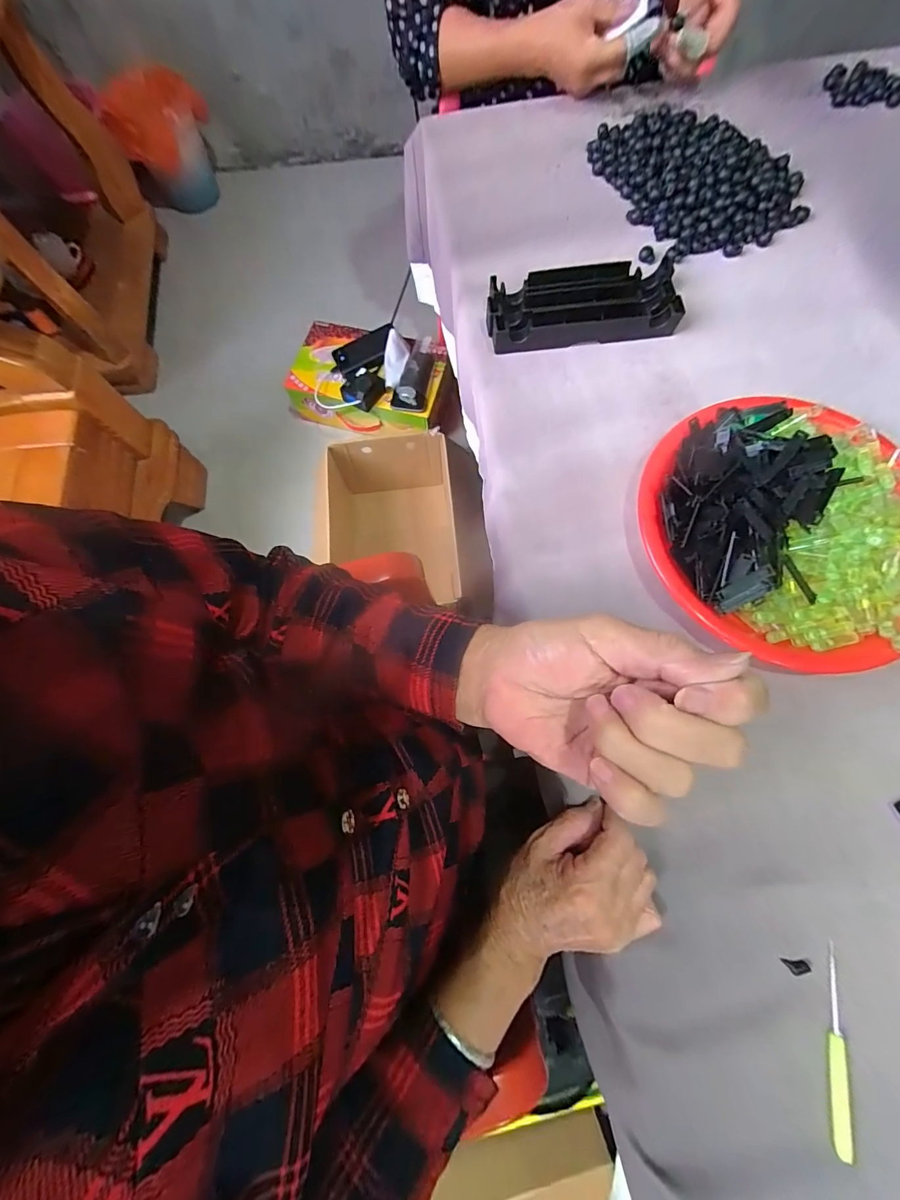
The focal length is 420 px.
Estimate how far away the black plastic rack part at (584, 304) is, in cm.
45.5
